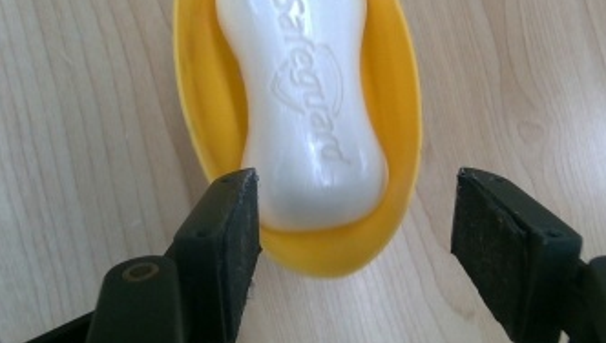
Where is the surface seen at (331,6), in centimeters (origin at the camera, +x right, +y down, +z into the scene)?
(1.0, -5.5, 13.2)

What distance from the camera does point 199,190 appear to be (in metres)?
0.174

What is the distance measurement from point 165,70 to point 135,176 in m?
0.047

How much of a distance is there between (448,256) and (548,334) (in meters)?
0.119

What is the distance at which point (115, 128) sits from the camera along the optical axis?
0.558 feet

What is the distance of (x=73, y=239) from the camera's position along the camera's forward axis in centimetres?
16.7

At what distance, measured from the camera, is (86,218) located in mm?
168

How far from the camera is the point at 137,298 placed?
0.061 m

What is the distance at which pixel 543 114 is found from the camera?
197 millimetres

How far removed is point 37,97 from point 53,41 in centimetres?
2.4

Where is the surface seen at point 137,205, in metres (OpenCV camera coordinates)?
(-0.069, 0.014, 0.170)

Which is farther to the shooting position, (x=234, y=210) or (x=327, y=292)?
(x=327, y=292)

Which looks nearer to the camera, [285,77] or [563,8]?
[285,77]

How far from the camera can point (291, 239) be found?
131 mm

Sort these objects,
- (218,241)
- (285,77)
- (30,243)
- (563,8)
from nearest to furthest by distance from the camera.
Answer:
1. (218,241)
2. (285,77)
3. (30,243)
4. (563,8)

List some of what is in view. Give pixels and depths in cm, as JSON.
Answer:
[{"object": "yellow dish", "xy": [397, 104], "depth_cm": 13.7}]

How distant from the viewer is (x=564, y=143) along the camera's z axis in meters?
0.197

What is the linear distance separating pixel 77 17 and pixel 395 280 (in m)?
0.179
